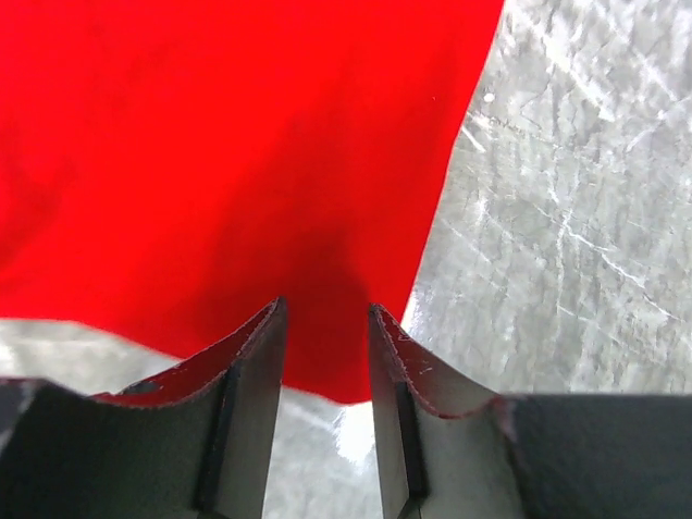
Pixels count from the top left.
- Is the point at x=208, y=57 more in the foreground than the point at x=514, y=234?
- yes
- How far into the scene is the point at x=56, y=207, counting from the camera? Measure in centimeters. Tell me briefly.
- Estimated at 15.9 cm.
- I'd like the distance from the camera to the point at x=44, y=360. Measure in centimeters. Tell me briefly.
- About 16.9 cm.
